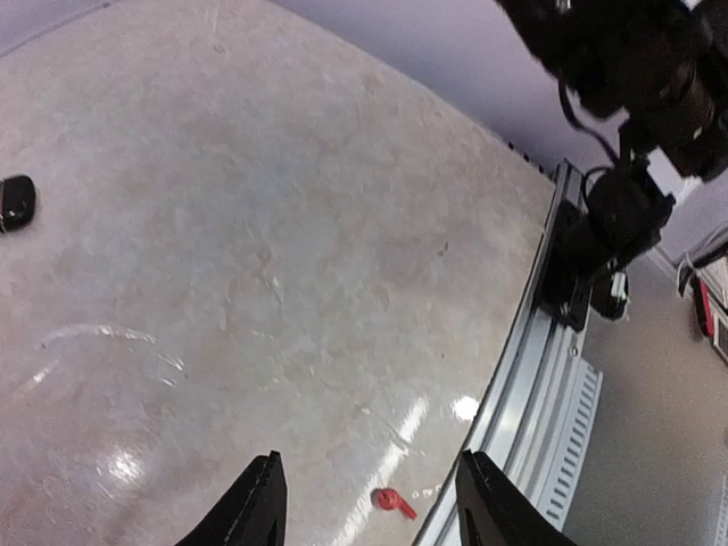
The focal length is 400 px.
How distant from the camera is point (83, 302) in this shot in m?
0.248

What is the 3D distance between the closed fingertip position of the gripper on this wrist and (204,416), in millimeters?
191

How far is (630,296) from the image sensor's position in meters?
0.465

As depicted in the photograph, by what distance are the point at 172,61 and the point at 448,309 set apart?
1.389ft

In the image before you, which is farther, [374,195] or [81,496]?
[374,195]

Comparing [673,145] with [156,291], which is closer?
[673,145]

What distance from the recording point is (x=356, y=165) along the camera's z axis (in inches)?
15.94

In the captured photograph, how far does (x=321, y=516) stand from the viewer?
23.6cm

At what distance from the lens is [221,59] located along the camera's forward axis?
0.428 meters

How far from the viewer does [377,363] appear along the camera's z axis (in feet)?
1.005

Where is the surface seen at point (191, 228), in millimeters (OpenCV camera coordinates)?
(-142, -37, 309)

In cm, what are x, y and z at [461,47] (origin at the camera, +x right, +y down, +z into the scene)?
(14.7, -34.6, 53.7)

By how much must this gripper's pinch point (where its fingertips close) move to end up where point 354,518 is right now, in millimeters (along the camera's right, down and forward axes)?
(-9, 117, 147)

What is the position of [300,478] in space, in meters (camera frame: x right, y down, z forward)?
(-0.043, 0.138, 0.245)

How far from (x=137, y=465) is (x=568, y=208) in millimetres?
554

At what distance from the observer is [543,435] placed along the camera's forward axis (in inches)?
12.50

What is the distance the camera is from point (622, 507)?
0.304 meters

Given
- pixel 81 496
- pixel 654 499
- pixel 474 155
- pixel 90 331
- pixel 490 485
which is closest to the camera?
pixel 490 485

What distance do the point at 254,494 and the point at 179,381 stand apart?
0.205 metres

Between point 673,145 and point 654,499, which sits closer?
point 673,145

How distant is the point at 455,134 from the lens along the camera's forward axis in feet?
1.628

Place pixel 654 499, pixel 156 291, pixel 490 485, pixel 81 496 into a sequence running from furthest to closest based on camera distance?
pixel 654 499 → pixel 156 291 → pixel 81 496 → pixel 490 485

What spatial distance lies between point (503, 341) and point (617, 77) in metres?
0.281

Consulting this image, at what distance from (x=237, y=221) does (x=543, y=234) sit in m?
0.352

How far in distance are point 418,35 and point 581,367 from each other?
52.9 cm

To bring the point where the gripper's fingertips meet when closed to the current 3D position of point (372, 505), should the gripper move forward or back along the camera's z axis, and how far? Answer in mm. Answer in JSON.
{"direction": "forward", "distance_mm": 156}

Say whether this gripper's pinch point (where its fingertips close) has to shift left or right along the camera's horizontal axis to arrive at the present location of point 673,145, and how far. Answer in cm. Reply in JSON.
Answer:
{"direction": "right", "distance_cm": 19.4}
